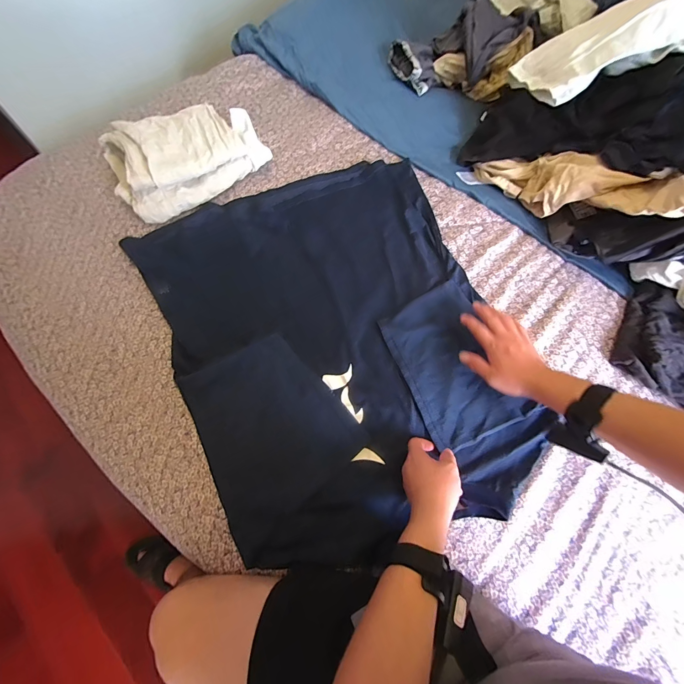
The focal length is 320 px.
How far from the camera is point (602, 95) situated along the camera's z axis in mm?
565

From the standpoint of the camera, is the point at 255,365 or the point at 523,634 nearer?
the point at 523,634

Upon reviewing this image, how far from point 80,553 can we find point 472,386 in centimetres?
108.7

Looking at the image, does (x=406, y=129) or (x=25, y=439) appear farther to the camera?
(x=25, y=439)

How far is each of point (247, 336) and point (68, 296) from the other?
317mm

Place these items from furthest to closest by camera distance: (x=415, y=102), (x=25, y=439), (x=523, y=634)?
(x=25, y=439) → (x=415, y=102) → (x=523, y=634)

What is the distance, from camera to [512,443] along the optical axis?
0.51m

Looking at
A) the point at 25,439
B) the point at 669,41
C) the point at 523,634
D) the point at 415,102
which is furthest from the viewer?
the point at 25,439

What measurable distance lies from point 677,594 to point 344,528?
1.489 ft

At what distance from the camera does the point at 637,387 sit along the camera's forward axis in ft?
1.79

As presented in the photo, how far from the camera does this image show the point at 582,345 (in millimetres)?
570

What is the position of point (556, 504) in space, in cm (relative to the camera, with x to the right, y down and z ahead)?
(31.0, 23.5, 46.7)

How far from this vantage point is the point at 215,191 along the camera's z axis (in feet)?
2.11

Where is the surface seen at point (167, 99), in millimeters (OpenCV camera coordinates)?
(-407, -567, 756)

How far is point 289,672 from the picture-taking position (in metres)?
0.39

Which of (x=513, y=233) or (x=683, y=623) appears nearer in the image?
(x=683, y=623)

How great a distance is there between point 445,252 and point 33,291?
737 millimetres

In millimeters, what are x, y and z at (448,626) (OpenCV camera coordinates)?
(107, 284, 324)

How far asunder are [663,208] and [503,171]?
0.28 m

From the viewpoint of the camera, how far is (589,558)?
17.82 inches

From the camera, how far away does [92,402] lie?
501 mm

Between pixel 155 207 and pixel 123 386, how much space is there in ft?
1.11

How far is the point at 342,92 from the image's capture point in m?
0.76
